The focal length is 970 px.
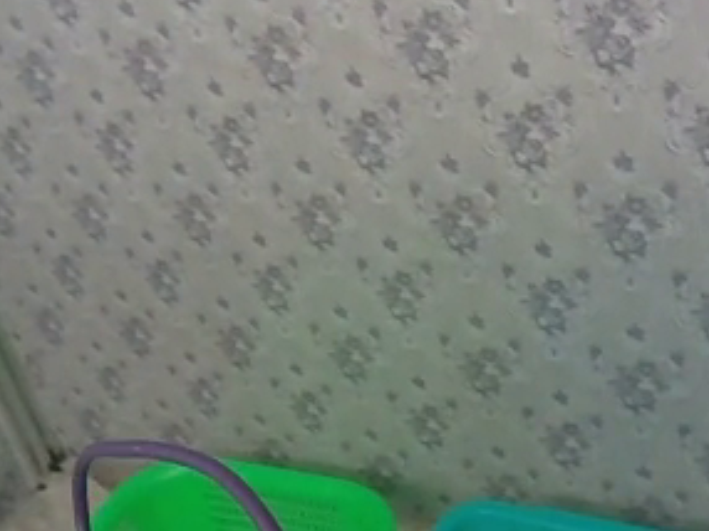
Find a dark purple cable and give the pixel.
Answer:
(162, 447)

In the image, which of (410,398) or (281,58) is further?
(410,398)

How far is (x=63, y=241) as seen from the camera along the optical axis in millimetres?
886

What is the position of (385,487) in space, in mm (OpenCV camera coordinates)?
(28, 202, 875)

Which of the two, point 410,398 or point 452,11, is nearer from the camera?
point 452,11

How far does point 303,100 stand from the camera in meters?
0.695

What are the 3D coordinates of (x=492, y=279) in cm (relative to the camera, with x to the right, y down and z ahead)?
(9.8, 1.1, 70.6)

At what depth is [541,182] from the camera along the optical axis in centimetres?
65.0

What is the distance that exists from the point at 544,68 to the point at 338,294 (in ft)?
0.838

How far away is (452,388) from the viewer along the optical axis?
0.778 m

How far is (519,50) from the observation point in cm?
60.9

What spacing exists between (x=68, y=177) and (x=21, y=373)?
293 mm

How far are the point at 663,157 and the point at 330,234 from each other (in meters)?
0.254

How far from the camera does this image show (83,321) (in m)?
0.935

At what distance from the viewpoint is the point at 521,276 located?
2.280ft

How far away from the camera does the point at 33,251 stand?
91.3 centimetres

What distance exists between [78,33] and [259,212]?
0.196m
